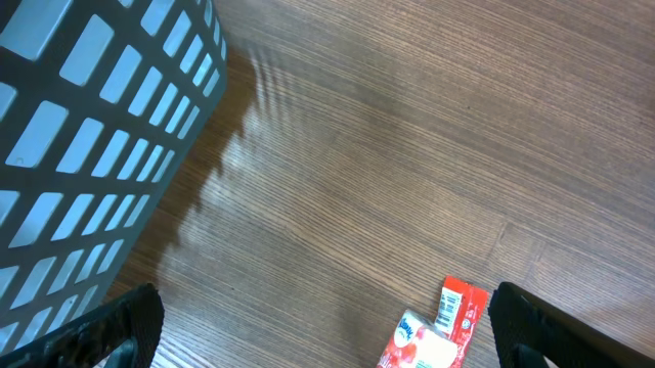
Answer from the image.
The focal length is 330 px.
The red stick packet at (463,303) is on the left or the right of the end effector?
right
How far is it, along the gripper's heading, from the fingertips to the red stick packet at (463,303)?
13 centimetres
